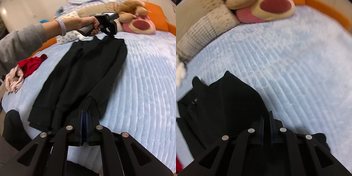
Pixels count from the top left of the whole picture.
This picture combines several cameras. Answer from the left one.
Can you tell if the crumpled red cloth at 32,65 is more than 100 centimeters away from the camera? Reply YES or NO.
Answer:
NO
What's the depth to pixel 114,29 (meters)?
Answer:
About 0.291 meters
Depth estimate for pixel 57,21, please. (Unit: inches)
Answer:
About 6.9 inches
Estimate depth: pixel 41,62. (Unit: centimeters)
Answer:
About 72.9 centimeters
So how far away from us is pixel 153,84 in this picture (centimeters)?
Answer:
About 19.7 centimeters
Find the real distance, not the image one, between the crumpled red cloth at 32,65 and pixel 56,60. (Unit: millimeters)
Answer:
About 294 millimeters
